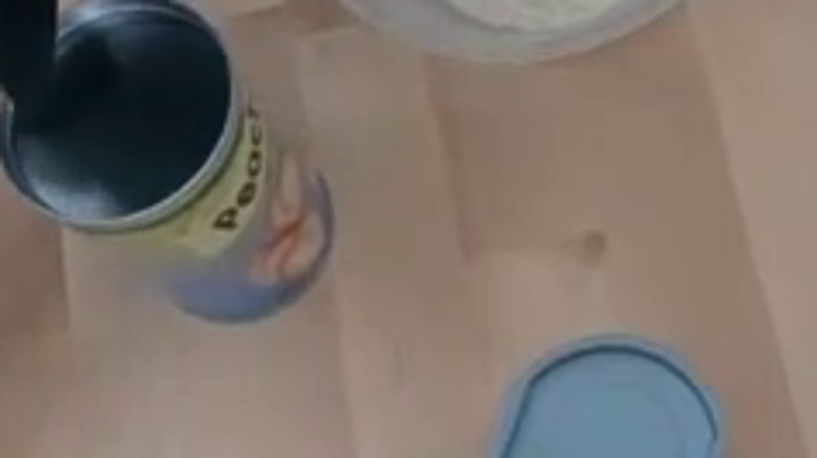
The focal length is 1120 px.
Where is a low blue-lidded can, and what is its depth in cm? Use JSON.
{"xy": [149, 156], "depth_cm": 29.6}
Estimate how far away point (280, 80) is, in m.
0.402
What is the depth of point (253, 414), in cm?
37.3
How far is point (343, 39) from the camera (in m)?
0.404
